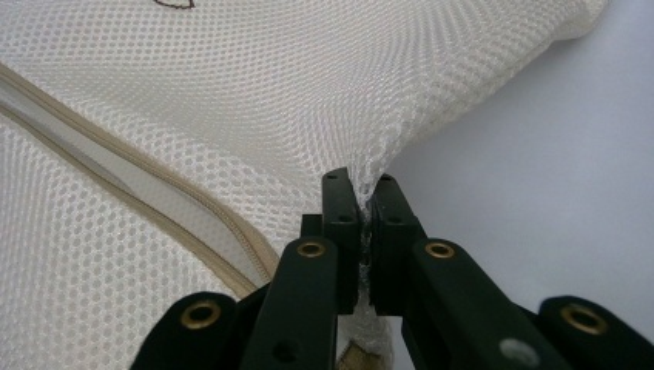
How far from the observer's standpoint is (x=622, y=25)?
0.195 m

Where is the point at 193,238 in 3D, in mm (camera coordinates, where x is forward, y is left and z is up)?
(130, 52, -21)

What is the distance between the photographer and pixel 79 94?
0.181 m

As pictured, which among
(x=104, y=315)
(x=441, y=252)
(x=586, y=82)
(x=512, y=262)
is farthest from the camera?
(x=586, y=82)

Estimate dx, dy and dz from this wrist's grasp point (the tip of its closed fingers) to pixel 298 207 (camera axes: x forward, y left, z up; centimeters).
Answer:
(0.2, 1.8, -0.1)

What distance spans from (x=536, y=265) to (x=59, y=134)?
0.784ft

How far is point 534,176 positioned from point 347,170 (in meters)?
0.102

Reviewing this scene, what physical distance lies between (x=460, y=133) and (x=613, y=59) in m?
0.099

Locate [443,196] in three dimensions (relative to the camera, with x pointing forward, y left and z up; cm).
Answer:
(15.9, -5.5, -0.6)

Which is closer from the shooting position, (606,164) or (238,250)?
(238,250)

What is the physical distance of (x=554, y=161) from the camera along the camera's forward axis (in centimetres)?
16.0

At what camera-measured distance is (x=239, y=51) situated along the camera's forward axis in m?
0.201

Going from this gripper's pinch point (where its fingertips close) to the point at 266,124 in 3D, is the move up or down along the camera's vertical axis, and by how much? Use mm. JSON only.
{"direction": "up", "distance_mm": 39}

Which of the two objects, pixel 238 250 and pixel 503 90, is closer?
pixel 238 250

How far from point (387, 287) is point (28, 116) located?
0.219m

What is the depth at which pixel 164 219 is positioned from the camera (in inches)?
5.48

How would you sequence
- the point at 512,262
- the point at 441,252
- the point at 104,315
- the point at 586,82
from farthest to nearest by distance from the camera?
1. the point at 586,82
2. the point at 512,262
3. the point at 104,315
4. the point at 441,252

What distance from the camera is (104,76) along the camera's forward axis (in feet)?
0.638

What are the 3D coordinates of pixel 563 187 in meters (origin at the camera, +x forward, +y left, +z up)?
(0.152, -0.109, -0.001)

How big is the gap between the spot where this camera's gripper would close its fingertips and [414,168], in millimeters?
68

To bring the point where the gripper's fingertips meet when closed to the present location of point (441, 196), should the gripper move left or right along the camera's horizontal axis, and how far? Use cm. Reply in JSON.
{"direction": "right", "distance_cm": 4.6}

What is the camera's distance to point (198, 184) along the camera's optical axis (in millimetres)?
134

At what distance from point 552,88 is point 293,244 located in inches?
7.11

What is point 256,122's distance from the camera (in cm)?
17.9

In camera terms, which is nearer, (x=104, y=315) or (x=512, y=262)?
(x=104, y=315)

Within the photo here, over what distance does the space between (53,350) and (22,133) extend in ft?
0.413

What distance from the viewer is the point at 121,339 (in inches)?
4.31
